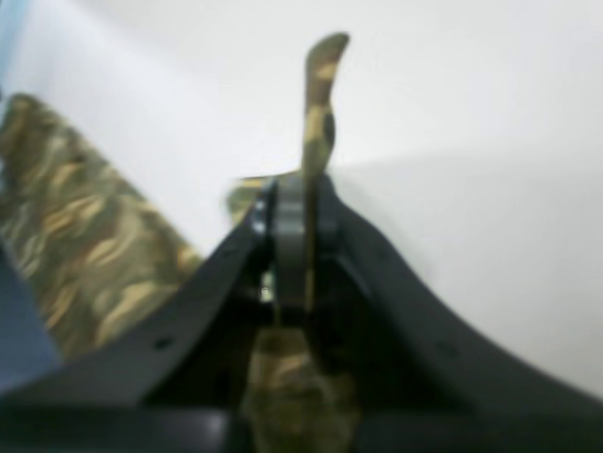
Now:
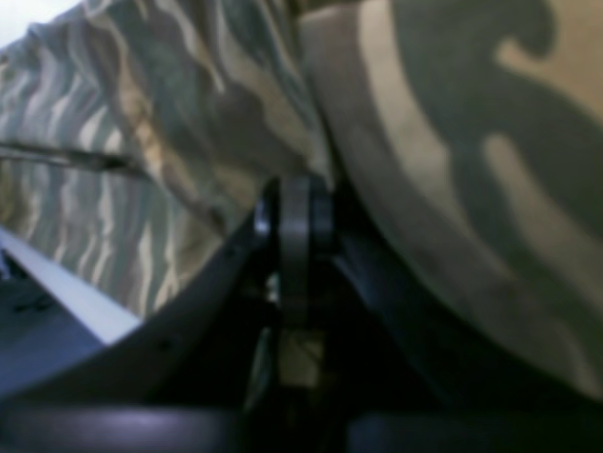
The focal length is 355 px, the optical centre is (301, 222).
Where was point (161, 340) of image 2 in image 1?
on the gripper
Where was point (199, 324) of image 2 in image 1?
on the gripper
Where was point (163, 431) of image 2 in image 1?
on the gripper
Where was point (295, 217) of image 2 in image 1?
moved
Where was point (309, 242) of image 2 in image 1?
moved
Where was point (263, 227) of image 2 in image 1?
on the gripper
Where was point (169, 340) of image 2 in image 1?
on the gripper
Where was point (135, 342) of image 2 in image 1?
on the gripper
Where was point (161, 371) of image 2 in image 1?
on the gripper
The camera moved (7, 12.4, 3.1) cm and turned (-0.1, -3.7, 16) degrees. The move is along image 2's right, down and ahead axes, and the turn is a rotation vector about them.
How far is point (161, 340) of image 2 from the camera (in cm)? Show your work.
Match in image 1: it moves with the camera, so can't triangulate
Depth by eye ~ 6.0 cm
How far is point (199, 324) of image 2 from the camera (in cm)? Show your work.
Match in image 1: it moves with the camera, so can't triangulate
Depth by eye ~ 6.4 cm
